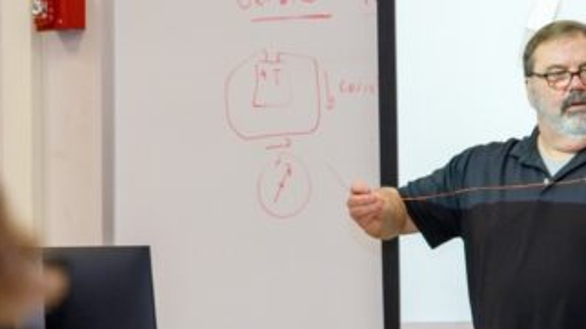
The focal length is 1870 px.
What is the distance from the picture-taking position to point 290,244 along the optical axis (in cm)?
571

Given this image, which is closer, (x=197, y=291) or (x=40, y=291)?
(x=40, y=291)

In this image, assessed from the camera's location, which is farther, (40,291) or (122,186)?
(122,186)

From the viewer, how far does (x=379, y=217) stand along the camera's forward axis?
4.45 metres

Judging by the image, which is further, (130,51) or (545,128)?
(130,51)

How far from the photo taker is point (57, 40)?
6.26 meters

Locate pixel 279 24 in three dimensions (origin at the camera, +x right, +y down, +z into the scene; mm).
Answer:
(-42, -428, 5717)

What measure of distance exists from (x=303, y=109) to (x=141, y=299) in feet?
4.41

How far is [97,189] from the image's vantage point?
20.2 ft

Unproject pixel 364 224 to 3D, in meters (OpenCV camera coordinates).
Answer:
(0.17, 0.14, 4.46)

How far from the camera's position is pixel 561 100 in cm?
442

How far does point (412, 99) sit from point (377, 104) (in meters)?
0.20

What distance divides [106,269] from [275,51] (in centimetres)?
144

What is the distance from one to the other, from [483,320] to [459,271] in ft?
2.56

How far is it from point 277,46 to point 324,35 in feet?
0.62

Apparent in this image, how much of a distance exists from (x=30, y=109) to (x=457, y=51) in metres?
1.71

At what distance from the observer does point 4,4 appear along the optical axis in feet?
20.9

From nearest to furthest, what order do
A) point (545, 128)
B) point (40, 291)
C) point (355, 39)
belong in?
point (40, 291) < point (545, 128) < point (355, 39)

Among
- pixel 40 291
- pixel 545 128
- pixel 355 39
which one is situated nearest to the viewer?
pixel 40 291

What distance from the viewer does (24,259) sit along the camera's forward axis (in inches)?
36.5

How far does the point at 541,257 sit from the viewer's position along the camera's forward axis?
14.3 feet

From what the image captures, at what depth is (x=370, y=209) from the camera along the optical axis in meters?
4.42

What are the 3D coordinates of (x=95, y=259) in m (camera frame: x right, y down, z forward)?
(-0.48, 0.23, 4.49)
